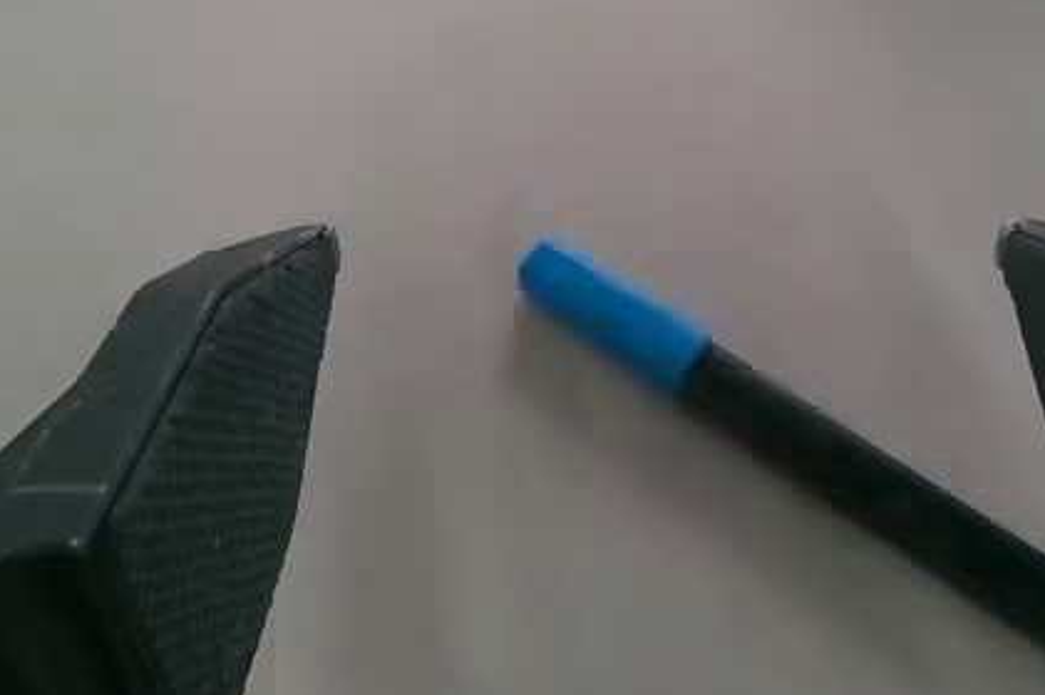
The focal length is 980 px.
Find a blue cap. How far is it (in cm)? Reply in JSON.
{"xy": [614, 313], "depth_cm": 16.1}
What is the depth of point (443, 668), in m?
0.131
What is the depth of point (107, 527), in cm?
5.6
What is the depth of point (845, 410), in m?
0.158
